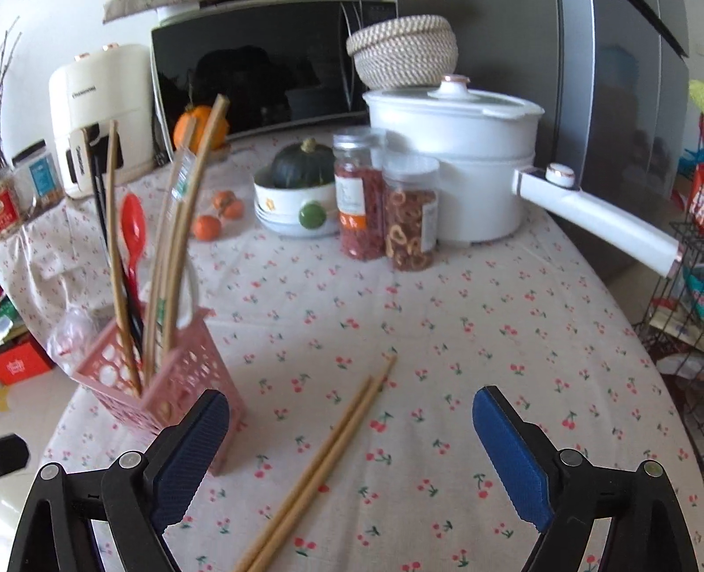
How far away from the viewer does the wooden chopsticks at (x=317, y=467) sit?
approximately 19.6 cm
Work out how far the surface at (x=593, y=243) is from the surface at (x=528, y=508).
approximately 82.3 cm
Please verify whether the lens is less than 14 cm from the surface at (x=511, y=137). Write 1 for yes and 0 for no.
0
